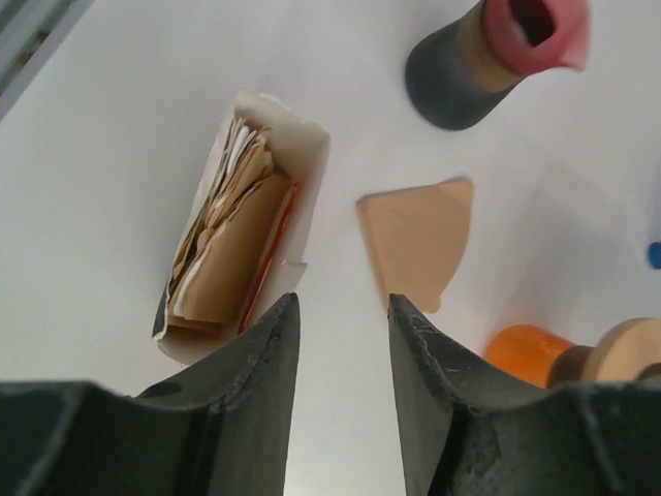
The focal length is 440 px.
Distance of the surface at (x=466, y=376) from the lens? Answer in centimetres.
The surface at (x=466, y=376) is at a depth of 7.8 centimetres.
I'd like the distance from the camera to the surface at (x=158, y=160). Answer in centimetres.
The camera sees the surface at (x=158, y=160) at a depth of 33.7 centimetres.
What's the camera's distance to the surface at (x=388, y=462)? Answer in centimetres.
From where the picture was taken, the surface at (x=388, y=462) is about 37.8 centimetres away.
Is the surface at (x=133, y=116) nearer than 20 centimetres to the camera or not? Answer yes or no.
No.
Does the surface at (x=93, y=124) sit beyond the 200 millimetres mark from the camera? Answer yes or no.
Yes.
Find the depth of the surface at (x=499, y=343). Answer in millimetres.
Seen from the camera, the surface at (x=499, y=343) lies at a depth of 409 millimetres.
